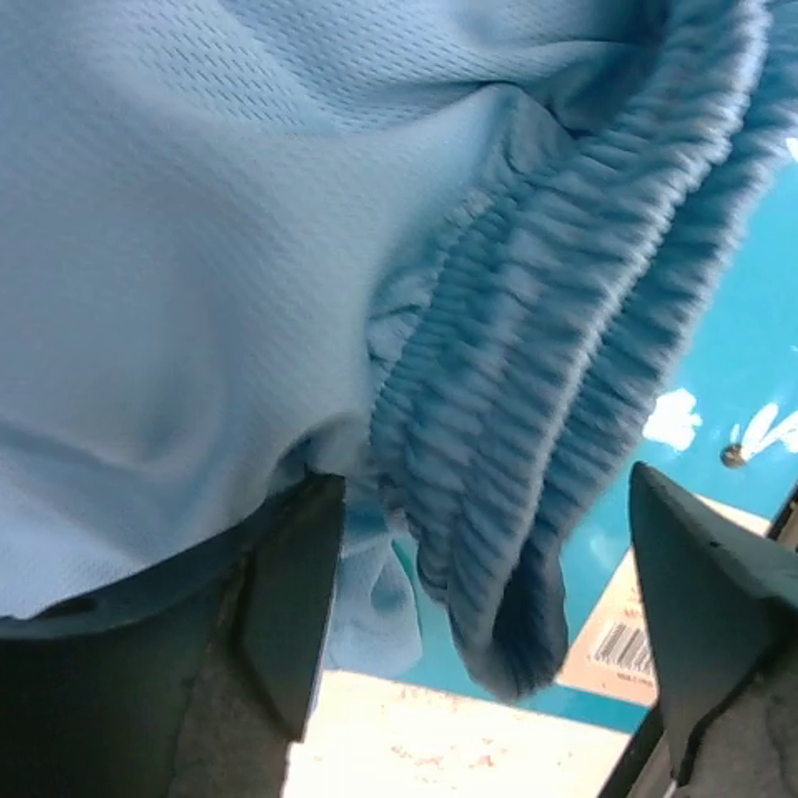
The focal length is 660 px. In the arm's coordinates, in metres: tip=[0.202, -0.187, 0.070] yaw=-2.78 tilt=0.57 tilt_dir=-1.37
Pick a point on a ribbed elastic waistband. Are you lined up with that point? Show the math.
Ribbed elastic waistband: at (534, 333)
Where the gripper would land: (486, 482)
Gap right in the picture ~ 0.007 m
Gap up in the picture ~ 0.040 m
Picture right, in the arm's axes = (cos(yaw), sin(yaw)) = (cos(-2.78), sin(-2.78)) = (-0.935, -0.354)
Picture up, in the arm's axes = (-sin(yaw), cos(yaw)) = (0.354, -0.935)
Move = gap right * picture right + gap up * picture up = 0.007 * (-0.935, -0.354) + 0.040 * (0.354, -0.935) = (0.008, -0.040) m
New position = tip + move = (0.202, -0.187) + (0.008, -0.040) = (0.210, -0.227) m
Length of the move = sqrt(0.008**2 + (-0.040)**2) = 0.041 m
Lined up (within 0.02 m)? 0.041 >= 0.02, so no
